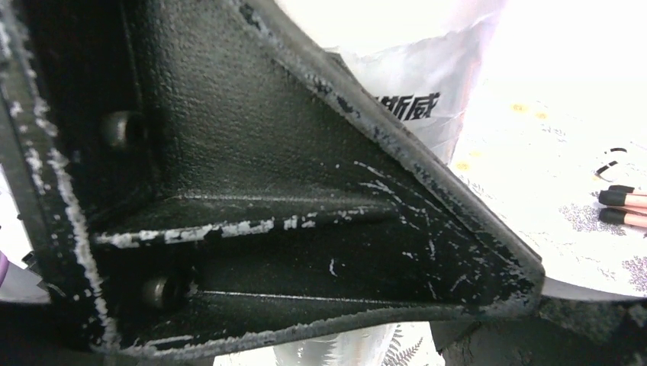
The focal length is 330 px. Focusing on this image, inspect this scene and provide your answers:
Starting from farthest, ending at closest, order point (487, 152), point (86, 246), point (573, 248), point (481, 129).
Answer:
point (481, 129) → point (487, 152) → point (573, 248) → point (86, 246)

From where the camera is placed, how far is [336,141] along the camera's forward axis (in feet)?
0.21

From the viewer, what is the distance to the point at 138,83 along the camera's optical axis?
63mm

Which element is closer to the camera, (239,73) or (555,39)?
(239,73)

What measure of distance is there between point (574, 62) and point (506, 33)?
140 millimetres

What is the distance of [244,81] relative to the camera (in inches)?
2.41

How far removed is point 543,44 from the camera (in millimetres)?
588

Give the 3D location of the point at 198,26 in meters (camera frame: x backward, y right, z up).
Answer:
(-0.059, -0.023, 0.029)

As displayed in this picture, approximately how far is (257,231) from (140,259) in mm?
23

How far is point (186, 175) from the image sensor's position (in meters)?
0.07

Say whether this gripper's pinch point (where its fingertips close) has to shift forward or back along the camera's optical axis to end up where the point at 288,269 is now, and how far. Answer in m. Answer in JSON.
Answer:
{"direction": "back", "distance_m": 0.080}

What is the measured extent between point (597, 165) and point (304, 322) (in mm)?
603

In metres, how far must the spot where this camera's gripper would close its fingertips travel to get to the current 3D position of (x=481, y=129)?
0.54

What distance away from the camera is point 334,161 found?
2.55 inches

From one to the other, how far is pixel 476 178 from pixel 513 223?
92mm

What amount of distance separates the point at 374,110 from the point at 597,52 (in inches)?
25.94

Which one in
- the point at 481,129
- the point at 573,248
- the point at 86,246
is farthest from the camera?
the point at 481,129

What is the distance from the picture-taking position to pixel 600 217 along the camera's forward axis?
0.43 metres

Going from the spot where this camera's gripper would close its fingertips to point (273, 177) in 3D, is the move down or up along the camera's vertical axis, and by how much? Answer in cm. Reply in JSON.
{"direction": "up", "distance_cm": 2.0}

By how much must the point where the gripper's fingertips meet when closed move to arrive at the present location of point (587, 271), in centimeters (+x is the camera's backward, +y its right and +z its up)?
(-24.0, 31.2, -8.3)

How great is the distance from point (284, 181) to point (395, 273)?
3.0 cm

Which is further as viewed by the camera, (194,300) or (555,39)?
(555,39)

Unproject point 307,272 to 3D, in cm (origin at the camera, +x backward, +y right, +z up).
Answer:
(-7.0, -0.4, -1.8)

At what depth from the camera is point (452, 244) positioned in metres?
0.07

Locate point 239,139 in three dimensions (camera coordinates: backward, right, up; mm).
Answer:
(-65, -17, 9)

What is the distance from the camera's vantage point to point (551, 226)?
0.44 m

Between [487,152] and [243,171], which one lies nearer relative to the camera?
[243,171]
